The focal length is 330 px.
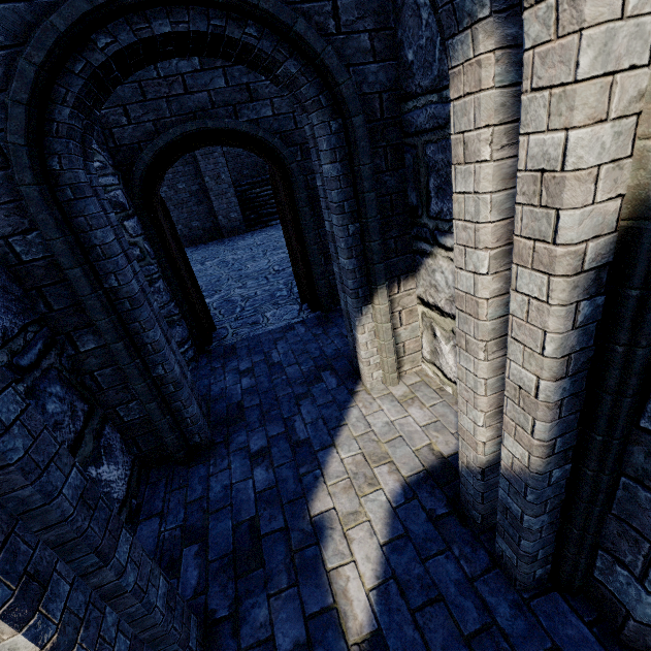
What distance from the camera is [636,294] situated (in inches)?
37.8

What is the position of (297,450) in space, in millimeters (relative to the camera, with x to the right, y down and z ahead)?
(-249, 1121, 2958)

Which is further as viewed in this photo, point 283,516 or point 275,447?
point 275,447

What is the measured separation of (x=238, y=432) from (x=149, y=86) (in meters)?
3.98

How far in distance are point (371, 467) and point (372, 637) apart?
1047 mm

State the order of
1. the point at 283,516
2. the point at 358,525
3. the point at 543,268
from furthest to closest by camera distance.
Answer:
the point at 283,516 → the point at 358,525 → the point at 543,268

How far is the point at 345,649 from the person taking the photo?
5.60 feet

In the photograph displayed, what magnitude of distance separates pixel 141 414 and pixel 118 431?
10.1 inches

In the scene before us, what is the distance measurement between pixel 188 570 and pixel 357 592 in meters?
1.16

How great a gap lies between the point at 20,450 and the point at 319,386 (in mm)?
2828

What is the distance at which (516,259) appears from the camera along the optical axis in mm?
1091

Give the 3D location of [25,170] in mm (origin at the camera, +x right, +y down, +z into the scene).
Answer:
(-1767, -911, 1952)

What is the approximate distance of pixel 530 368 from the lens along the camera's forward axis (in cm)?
118

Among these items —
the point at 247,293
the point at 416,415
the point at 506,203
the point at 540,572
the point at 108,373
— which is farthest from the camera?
the point at 247,293

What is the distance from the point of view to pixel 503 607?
5.66 feet

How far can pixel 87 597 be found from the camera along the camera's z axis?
109cm

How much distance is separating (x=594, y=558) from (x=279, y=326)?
14.5 ft

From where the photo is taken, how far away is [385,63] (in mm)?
2389

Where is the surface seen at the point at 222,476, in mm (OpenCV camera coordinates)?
(-898, 1314, 2872)

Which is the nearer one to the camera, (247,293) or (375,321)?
(375,321)

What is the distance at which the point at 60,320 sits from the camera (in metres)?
2.41

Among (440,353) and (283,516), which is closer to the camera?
(283,516)

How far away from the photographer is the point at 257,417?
11.4ft
